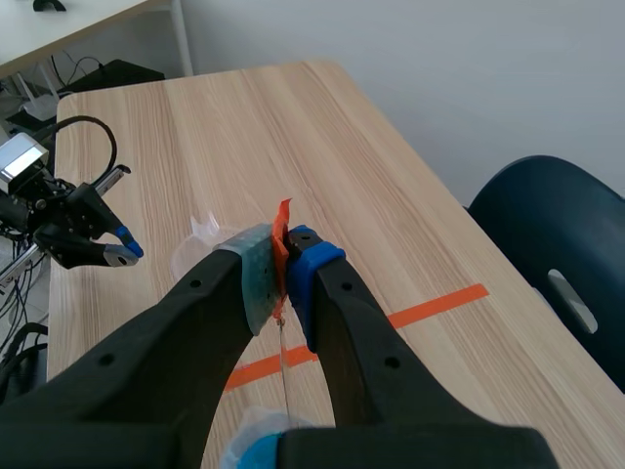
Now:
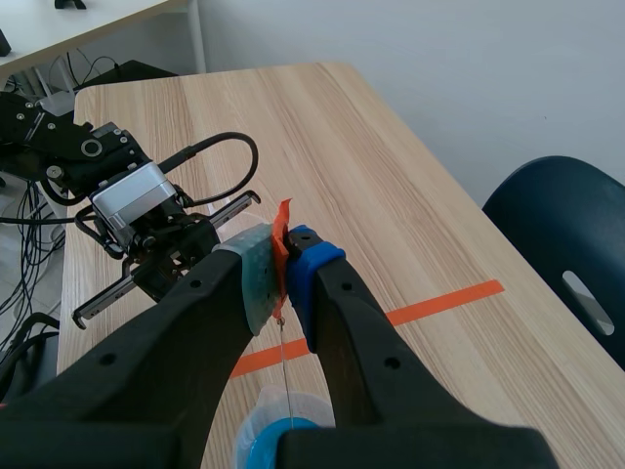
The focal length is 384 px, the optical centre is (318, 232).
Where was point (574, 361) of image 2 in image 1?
[557, 363]
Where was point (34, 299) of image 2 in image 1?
[29, 304]
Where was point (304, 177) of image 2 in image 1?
[289, 183]
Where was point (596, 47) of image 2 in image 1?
[581, 40]
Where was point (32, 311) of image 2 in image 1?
[27, 318]
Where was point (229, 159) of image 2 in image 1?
[215, 167]
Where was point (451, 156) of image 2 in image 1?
[441, 151]
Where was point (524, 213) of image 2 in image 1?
[510, 213]
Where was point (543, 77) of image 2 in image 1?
[530, 71]
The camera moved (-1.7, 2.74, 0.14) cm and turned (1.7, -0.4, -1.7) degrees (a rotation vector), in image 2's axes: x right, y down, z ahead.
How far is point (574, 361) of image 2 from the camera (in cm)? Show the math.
Same point in image 1: (557, 363)
Lens distortion: small
With the camera's turn undone = (557, 363) rotated by (-1.7, 0.4, 1.7) degrees = (559, 384)
Parallax in y = 384 - 361 = 23 px
Pixels from centre = 384 - 232 = 152 px
Depth = (focal length * move down - pixels from centre * move ahead) / parallax = (384 * 2.74 - 152 * 0.14) / 23 = (1052.16 - 21.28) / 23 = 1030.88 / 23 = 44.8 cm
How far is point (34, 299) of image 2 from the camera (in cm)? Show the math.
Same point in image 1: (29, 304)
Lens distortion: small
With the camera's turn undone = (29, 304) rotated by (-1.7, 0.4, 1.7) degrees = (29, 307)
Parallax in y = 307 - 299 = 8 px, too small to triangulate
Estimated depth ~ 121.0 cm
